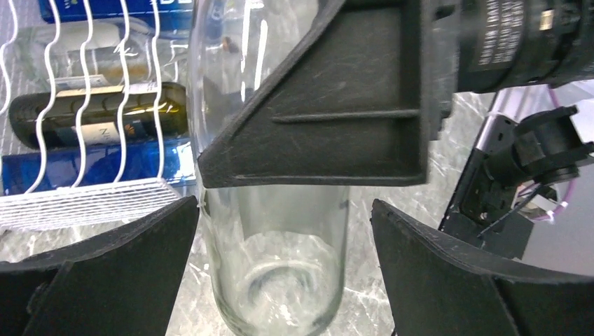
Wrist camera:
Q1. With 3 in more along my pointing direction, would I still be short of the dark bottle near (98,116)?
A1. yep

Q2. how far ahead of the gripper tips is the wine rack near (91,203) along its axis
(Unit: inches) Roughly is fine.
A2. about 3 in

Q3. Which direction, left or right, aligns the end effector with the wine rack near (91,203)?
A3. left

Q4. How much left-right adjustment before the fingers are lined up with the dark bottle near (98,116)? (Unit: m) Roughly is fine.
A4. left by 0.24 m

